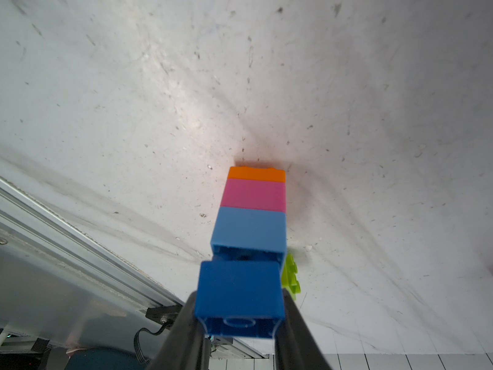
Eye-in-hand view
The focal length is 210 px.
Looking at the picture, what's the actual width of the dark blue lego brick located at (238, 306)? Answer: 3.0 centimeters
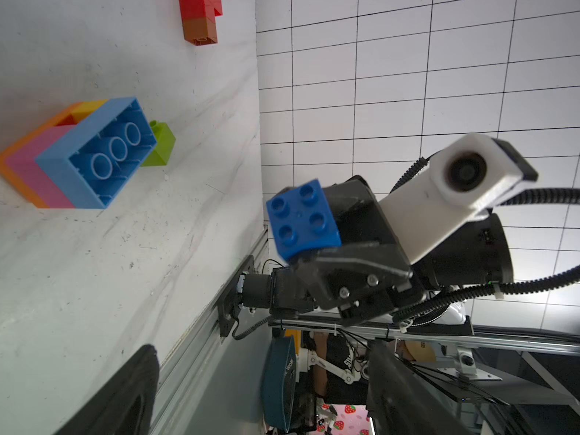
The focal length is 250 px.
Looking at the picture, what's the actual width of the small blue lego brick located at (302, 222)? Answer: 3.1 centimeters
